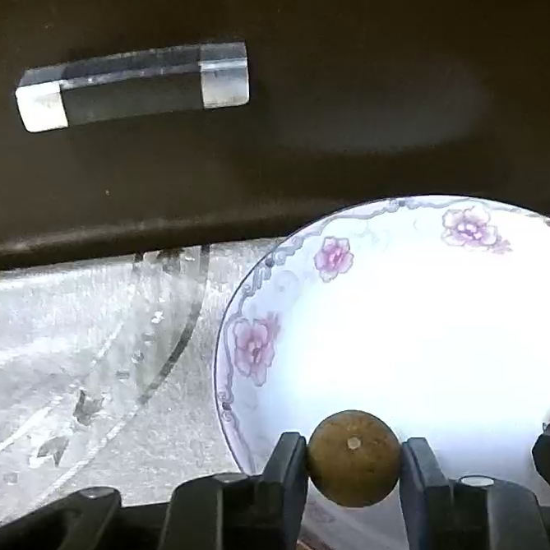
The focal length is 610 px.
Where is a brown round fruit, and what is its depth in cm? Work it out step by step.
Position in the image: (353, 457)
Opposite edges: (354, 410), (354, 508)
Size in the image = 508 - 410 = 98 px
True size: about 2.3 cm
Distance = focal length * true size / size in the image = 610 * 2.3 / 98 = 14.3 cm
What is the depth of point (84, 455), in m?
0.206
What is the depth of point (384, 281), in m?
0.261
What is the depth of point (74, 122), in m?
0.207
